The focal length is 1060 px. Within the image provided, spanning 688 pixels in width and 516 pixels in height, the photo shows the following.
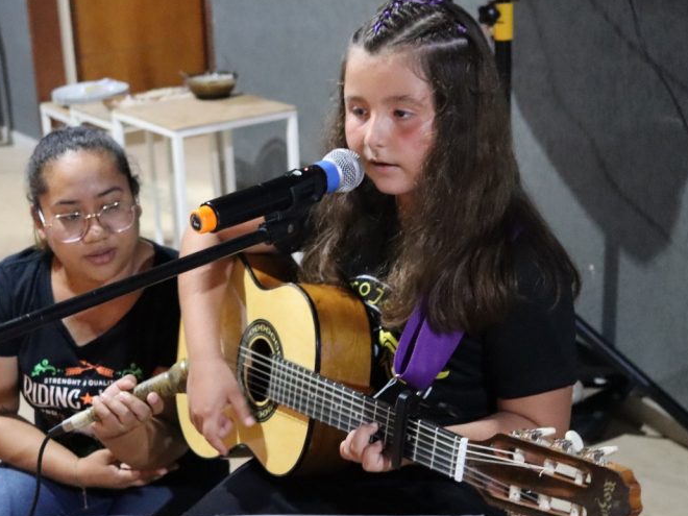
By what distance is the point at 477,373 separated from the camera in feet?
4.52

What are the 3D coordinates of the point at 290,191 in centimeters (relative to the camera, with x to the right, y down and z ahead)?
(-5, -7, 107)

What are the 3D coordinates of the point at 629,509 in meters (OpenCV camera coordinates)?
(0.27, 0.23, 1.01)

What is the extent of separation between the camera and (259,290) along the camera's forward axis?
1569mm

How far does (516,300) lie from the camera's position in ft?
4.29

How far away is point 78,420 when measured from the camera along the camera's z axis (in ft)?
4.71

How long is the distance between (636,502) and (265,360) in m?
0.65

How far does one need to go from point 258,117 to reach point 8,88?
8.76 ft

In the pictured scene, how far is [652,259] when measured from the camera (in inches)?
99.9

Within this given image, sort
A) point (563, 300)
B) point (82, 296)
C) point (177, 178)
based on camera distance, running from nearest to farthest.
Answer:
point (82, 296), point (563, 300), point (177, 178)

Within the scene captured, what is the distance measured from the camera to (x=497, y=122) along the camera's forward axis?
137 cm

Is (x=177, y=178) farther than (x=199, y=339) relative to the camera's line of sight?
Yes

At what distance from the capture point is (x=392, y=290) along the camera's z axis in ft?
4.63

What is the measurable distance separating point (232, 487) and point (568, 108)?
1.49 m

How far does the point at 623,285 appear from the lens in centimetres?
262

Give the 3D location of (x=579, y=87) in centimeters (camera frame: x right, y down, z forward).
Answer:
(57, -41, 259)

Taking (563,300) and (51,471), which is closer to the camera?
(563,300)

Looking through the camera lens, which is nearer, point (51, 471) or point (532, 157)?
point (51, 471)

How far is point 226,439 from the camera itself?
1.55 m

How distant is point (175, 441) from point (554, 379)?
66 cm

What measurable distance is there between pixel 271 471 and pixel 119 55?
4.46 metres

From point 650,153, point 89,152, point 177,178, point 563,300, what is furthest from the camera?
point 177,178

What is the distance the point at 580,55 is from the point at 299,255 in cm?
118
